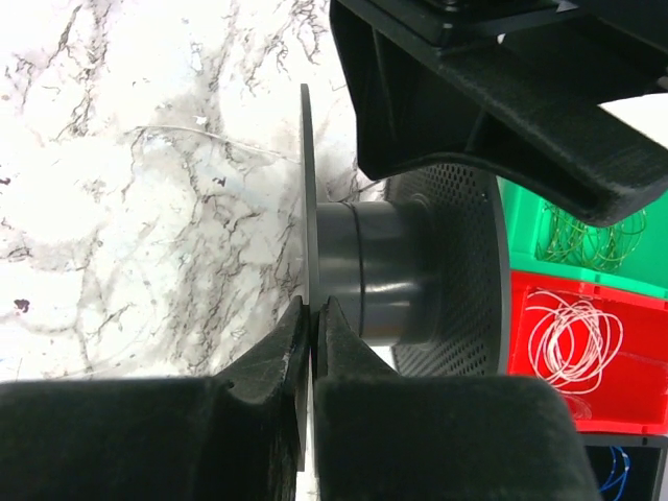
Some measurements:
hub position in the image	column 371, row 271
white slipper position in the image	not in the image
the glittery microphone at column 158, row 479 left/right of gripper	glittery microphone not found
